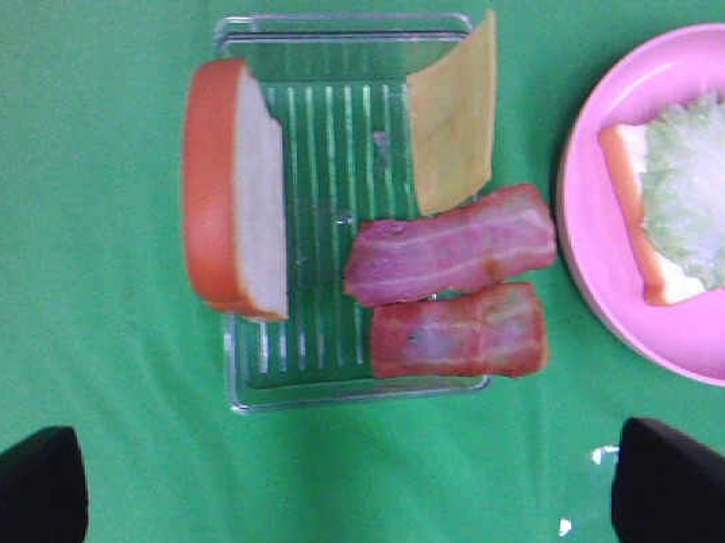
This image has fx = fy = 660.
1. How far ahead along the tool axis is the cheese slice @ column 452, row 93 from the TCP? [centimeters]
26.6
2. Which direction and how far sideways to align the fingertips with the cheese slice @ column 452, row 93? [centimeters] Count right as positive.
5.8
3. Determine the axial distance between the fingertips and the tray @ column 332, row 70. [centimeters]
30.1
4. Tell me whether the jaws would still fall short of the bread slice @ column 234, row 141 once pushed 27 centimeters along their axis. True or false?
false
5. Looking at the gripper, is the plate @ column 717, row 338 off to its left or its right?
right
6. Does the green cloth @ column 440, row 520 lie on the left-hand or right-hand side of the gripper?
right
